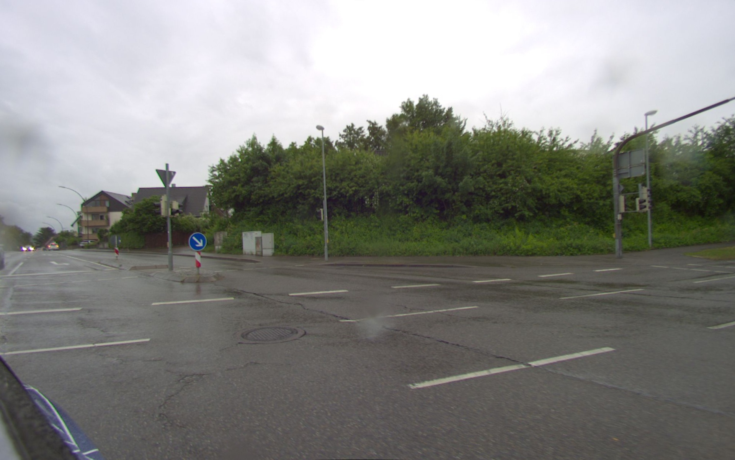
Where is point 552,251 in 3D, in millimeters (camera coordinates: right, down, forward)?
(10369, 1184, 20747)

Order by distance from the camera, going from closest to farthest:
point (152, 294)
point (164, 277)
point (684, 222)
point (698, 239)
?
point (152, 294), point (164, 277), point (698, 239), point (684, 222)

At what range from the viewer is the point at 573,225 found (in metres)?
25.1

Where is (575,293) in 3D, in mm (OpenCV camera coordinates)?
(5352, 1584, 9564)

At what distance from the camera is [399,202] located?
25845mm

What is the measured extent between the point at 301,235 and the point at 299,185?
3.56 metres

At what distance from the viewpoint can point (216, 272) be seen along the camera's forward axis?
15.6m

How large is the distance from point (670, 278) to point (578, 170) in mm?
17114

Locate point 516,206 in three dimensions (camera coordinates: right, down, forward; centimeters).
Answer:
(1030, -145, 2536)

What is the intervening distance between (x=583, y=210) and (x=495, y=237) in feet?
26.4

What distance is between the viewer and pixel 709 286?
33.6 feet

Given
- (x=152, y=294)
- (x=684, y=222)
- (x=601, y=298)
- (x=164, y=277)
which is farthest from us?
(x=684, y=222)

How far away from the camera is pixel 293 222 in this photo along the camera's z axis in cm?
2902

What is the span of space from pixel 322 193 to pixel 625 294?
65.9ft

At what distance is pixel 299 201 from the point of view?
1068 inches

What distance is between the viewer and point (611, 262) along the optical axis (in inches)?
687

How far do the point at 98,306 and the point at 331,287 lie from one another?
5.53 meters

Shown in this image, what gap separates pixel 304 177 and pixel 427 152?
966cm

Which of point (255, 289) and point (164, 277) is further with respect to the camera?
point (164, 277)

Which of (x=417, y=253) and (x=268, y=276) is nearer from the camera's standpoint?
(x=268, y=276)

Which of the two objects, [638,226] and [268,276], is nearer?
[268,276]

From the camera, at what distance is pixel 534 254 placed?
20.9 m

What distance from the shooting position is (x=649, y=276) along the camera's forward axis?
12.7m
